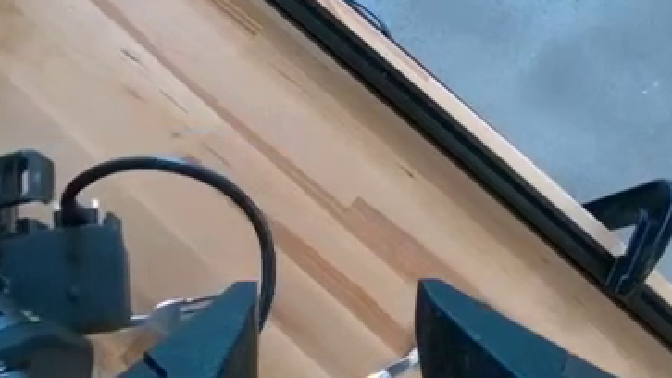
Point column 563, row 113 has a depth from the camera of 58 inches.
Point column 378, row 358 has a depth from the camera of 17 inches.
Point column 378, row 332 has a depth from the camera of 17 inches.
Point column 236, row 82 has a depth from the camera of 18 inches.
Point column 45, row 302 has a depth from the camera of 11 inches.
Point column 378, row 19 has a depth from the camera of 57 inches.
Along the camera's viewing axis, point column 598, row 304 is 19 inches out.
